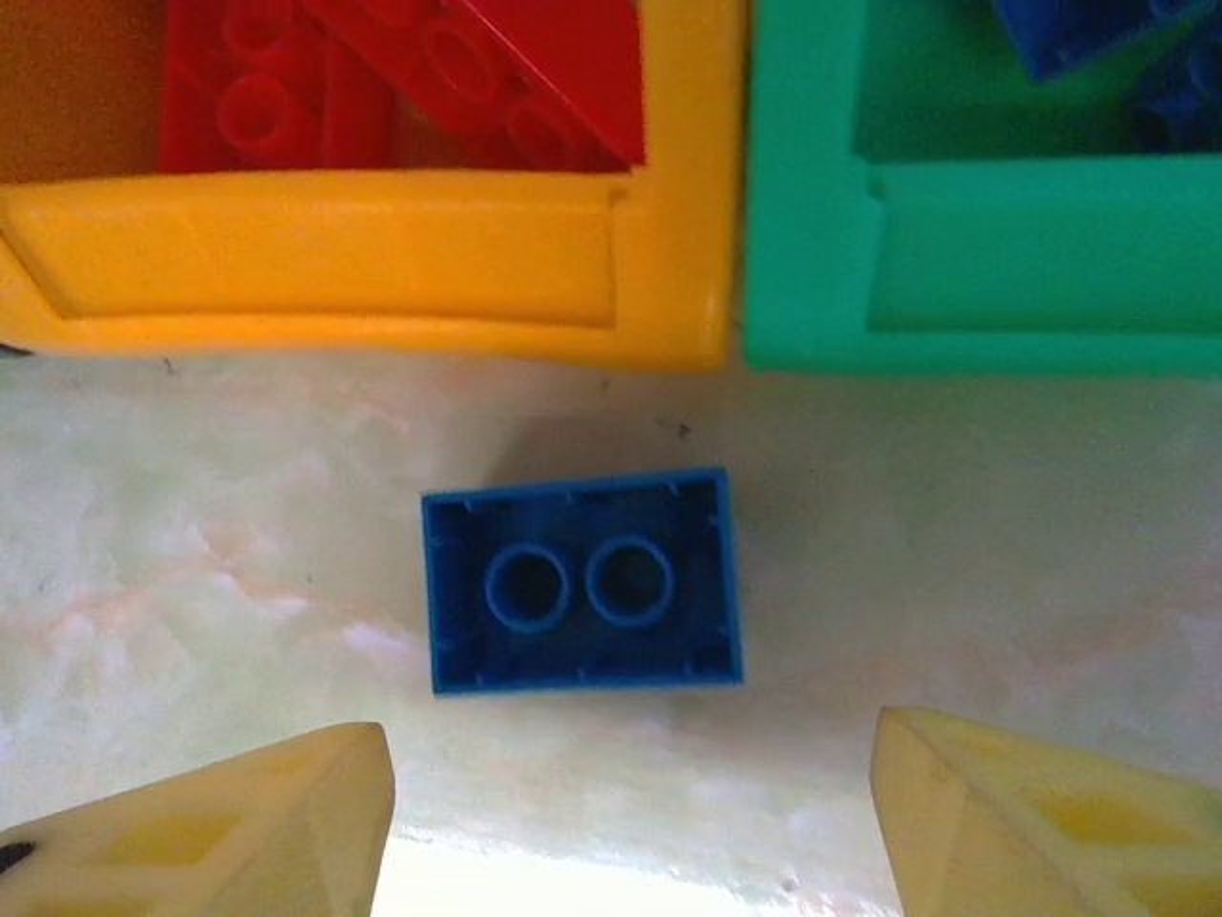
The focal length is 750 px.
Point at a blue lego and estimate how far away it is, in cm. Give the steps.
Position in the image: (569, 583)
Edges: (575, 483), (588, 687)
Apparent span = sqrt((588 - 575)^2 + (687 - 483)^2) = 204 px
Physical span ≈ 3.1 cm
Depth = focal length * physical span / apparent span = 750 * 3.1 / 204 = 11.4 cm
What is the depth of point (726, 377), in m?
0.134
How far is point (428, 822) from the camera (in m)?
0.137
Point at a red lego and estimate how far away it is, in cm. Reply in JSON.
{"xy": [264, 94], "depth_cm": 12.5}
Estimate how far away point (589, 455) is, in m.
0.137
